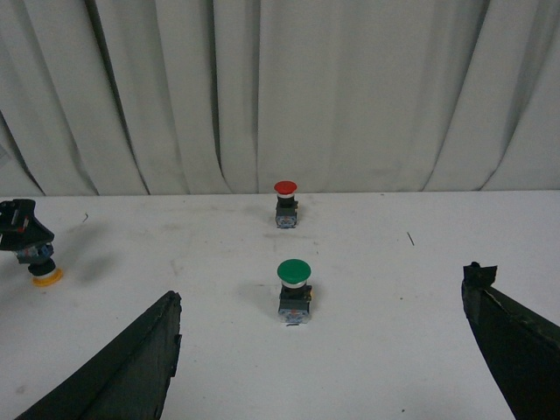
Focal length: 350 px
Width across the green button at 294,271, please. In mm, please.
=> 37 mm
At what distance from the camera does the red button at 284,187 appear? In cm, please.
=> 57.6 cm
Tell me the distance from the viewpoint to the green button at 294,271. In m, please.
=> 0.394 m
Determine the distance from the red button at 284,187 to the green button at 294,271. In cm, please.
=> 21.2 cm
